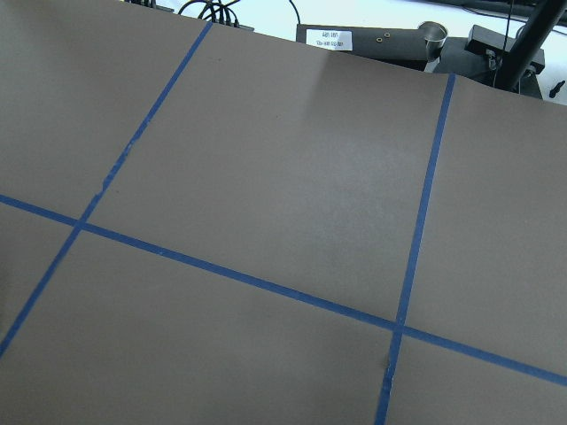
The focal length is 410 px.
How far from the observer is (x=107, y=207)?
522mm

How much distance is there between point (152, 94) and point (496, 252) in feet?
1.704

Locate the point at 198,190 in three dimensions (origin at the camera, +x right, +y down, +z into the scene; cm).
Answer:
(-11.3, -2.7, 53.5)

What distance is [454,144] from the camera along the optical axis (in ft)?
1.882

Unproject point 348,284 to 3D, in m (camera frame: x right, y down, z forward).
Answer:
(0.075, 0.086, 0.477)

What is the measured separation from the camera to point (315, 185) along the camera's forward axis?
1.771ft

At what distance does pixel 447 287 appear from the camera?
0.477 m

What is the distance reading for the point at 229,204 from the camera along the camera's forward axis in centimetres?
52.5

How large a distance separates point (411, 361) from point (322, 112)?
13.88 inches

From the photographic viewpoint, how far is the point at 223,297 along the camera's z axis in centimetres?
46.9

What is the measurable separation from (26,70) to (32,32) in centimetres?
8.8

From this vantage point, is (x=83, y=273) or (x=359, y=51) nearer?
(x=83, y=273)

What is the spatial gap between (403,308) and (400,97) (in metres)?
0.318

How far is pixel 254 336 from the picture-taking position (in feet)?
1.476

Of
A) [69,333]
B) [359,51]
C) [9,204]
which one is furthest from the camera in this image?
[359,51]

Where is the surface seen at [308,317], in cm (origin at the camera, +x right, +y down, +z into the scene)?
(2.7, 11.9, 46.0)

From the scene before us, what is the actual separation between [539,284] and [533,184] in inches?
5.59

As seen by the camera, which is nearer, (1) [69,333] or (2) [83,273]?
(1) [69,333]

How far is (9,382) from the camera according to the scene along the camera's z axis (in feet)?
1.392

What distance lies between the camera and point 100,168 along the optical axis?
0.549 m

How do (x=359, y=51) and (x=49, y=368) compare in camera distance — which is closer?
(x=49, y=368)

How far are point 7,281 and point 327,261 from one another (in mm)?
374

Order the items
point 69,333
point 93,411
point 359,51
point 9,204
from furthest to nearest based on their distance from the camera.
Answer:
1. point 359,51
2. point 9,204
3. point 69,333
4. point 93,411
